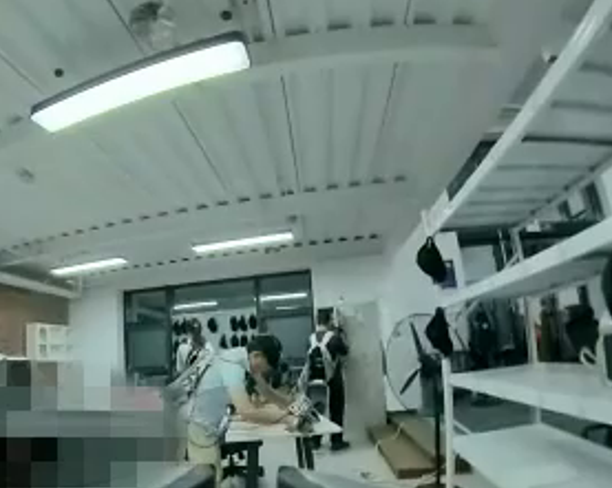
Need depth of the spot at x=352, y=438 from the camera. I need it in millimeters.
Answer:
3893 mm, roughly.
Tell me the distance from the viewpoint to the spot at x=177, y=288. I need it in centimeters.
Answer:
495.1 cm or so.
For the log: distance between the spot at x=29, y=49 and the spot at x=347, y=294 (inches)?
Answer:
About 178.9 in.
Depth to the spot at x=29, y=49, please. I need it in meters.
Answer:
I'd estimate 1.374 m.
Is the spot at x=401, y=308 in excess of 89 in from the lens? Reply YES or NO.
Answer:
YES.
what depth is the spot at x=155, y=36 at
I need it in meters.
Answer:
It's about 1.193 m away.
